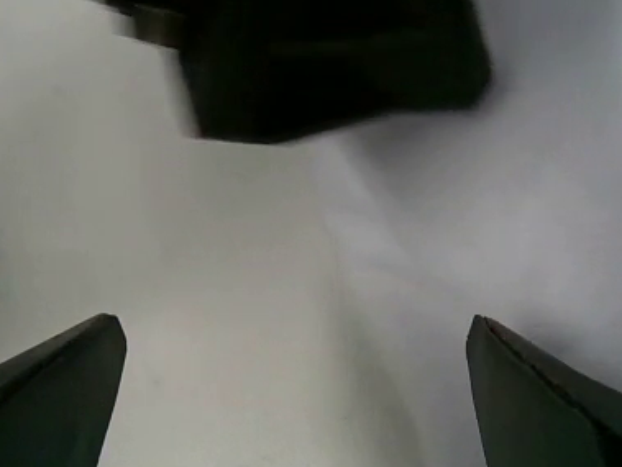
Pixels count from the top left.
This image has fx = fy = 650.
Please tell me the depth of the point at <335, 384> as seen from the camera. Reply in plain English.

Around 24.5 cm.

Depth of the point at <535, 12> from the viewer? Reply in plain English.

20.0 cm.

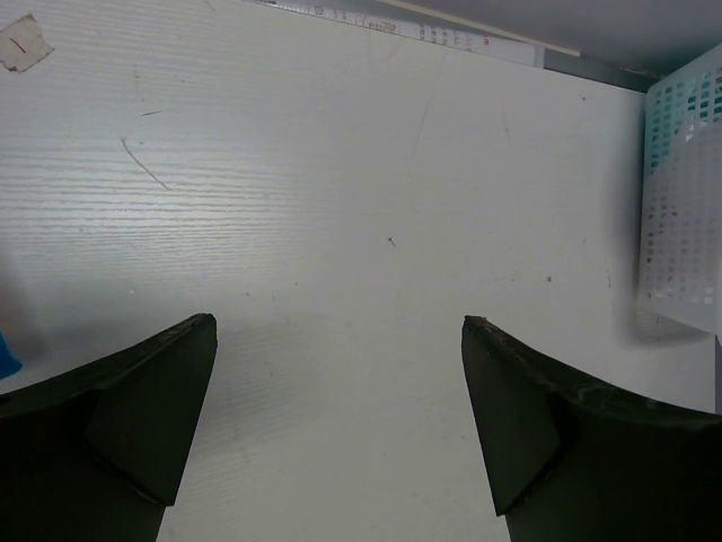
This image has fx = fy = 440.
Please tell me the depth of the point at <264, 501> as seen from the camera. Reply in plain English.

Around 31.9 cm.

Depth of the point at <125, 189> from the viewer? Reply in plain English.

26.8 cm.

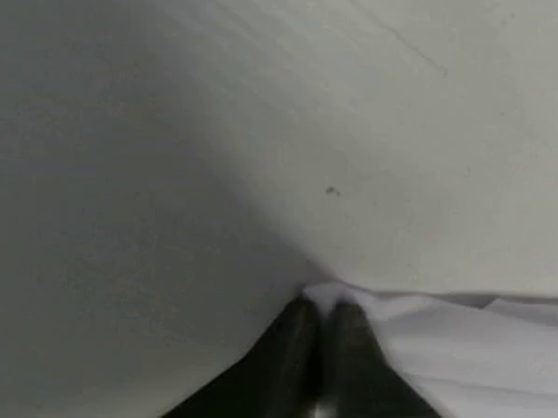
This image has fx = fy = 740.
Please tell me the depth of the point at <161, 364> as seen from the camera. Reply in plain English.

Around 15.2 cm.

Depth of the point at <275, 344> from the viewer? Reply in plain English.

11.6 cm.

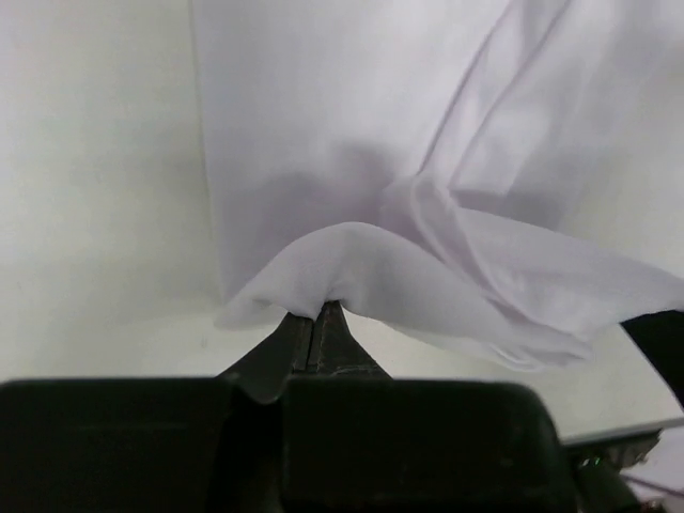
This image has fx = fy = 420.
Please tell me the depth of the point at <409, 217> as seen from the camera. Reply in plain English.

Around 20.8 cm.

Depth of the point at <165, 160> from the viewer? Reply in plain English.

18.4 cm.

